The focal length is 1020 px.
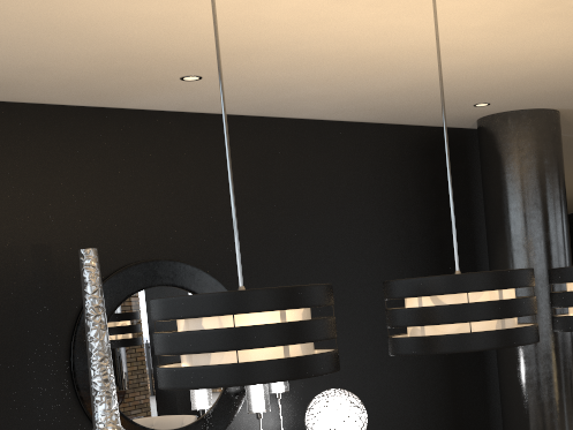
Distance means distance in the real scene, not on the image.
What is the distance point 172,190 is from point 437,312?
8.83 ft

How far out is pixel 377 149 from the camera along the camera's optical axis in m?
6.62

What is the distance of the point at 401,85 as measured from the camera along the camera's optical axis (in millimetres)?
5556

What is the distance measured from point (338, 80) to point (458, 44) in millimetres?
786

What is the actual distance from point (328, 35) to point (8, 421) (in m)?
2.41

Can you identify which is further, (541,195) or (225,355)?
(541,195)

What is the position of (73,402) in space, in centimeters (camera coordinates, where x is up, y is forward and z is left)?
(-96, 524, 108)

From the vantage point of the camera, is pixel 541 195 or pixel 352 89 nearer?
pixel 352 89

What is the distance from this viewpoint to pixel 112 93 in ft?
17.3

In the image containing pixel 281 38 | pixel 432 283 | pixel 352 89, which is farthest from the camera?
pixel 352 89

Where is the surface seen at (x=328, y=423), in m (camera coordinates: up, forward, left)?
(-1.14, 5.50, -0.22)

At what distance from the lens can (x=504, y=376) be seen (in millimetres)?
6571

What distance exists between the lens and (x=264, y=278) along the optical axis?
600 cm

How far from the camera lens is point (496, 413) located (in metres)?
6.97

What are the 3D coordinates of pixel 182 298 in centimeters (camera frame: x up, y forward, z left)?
(-23, 283, 28)

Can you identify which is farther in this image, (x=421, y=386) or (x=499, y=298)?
(x=421, y=386)

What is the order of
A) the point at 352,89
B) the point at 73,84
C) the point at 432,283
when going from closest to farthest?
the point at 432,283, the point at 73,84, the point at 352,89

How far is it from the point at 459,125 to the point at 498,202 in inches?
26.7

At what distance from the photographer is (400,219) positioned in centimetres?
666

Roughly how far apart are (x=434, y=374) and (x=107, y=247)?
2413mm

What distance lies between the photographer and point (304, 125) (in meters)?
6.30

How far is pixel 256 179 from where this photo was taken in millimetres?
6053

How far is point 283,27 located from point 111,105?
1.59 meters
